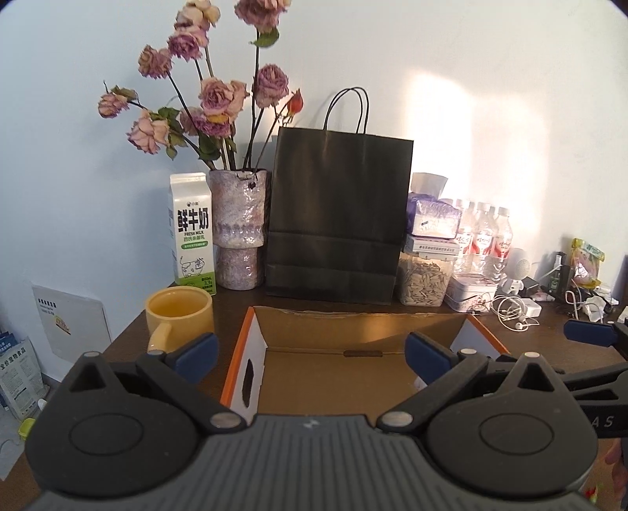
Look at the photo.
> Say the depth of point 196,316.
33.9 centimetres
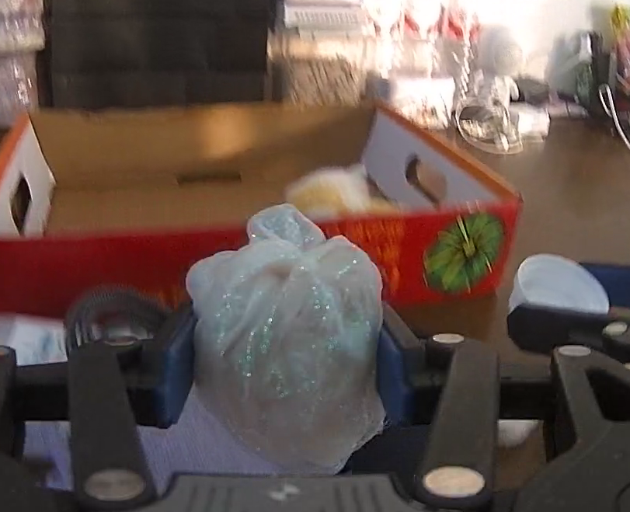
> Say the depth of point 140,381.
9.9 centimetres
